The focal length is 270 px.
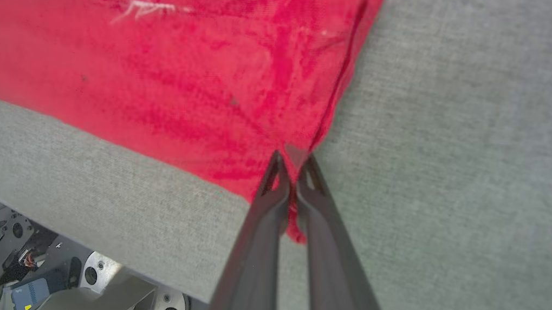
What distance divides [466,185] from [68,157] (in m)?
0.189

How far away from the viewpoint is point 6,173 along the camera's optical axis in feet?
0.545

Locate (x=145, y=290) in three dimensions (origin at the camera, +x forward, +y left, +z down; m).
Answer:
(0.384, 0.182, 0.189)

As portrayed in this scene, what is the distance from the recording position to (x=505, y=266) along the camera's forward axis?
0.097 metres

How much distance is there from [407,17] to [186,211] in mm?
125

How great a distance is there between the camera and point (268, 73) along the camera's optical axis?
101 millimetres

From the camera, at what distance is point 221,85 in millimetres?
108

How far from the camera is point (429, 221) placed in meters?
0.100

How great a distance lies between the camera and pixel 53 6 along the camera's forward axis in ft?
0.398

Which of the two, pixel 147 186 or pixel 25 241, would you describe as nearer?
pixel 147 186

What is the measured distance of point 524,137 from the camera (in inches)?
3.42

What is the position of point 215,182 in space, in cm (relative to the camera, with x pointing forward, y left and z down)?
(12.0, 2.7, 1.2)

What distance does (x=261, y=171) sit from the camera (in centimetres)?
11.0

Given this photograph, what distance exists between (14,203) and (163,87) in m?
0.145

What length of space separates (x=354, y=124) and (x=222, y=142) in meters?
0.054

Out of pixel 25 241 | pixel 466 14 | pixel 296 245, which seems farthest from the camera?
pixel 25 241

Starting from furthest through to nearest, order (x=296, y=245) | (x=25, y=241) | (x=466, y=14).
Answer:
1. (x=25, y=241)
2. (x=296, y=245)
3. (x=466, y=14)

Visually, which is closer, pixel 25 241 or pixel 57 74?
pixel 57 74

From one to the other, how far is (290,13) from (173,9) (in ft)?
0.160

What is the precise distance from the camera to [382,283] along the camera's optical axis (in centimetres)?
11.2

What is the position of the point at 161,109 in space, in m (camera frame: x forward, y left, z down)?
(0.118, 0.050, -0.020)

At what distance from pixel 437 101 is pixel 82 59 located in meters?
0.155

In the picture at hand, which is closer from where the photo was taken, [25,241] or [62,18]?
[62,18]
